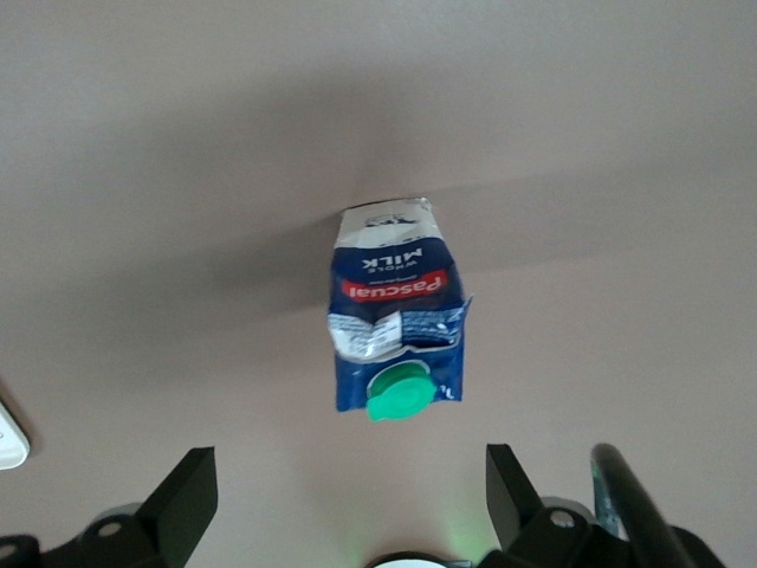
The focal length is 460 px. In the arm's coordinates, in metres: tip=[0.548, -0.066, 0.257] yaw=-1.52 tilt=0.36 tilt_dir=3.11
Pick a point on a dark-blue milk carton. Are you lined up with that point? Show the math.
Dark-blue milk carton: at (398, 308)
Spot straight below the gripper: (360, 357)
Gap right in the picture ~ 0.018 m
Gap up in the picture ~ 0.020 m
Picture right, in the arm's axes = (cos(yaw), sin(yaw)) = (cos(-1.52), sin(-1.52)) = (0.051, -0.999)
Picture up, in the arm's axes = (-sin(yaw), cos(yaw)) = (0.999, 0.051)
Move = gap right * picture right + gap up * picture up = 0.018 * (0.051, -0.999) + 0.020 * (0.999, 0.051) = (0.021, -0.017) m
Target = tip + move = (0.548, -0.066) + (0.021, -0.017) = (0.569, -0.083) m
Distance to move = sqrt(0.021**2 + (-0.017)**2) = 0.027 m
Lined up (within 0.02 m)? 0.027 >= 0.02, so no
